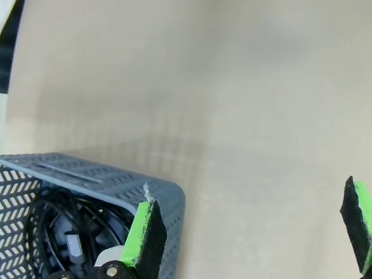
Of the spot at column 30, row 248 and the spot at column 274, row 208, the shallower in depth is the spot at column 274, row 208.
In camera coordinates, the spot at column 192, row 197 has a depth of 14.1 inches.
The distance from the camera to the spot at column 288, row 116 is 12.7 inches.
The scene depth at the spot at column 2, row 172 is 13.7 inches.
